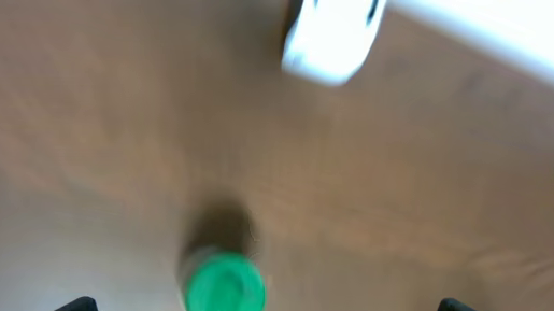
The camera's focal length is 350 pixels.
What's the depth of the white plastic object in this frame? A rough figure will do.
14in
